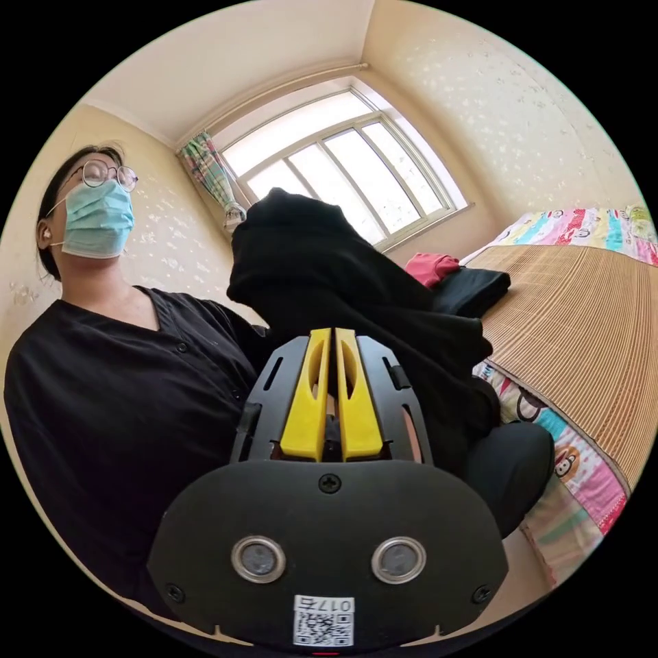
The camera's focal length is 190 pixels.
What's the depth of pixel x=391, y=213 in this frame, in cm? 149
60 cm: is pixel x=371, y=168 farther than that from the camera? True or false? true
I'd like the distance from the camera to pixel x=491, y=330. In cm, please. 43
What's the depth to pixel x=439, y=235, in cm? 134
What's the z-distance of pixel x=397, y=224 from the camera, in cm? 152
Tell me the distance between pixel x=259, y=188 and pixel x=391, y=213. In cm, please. 127
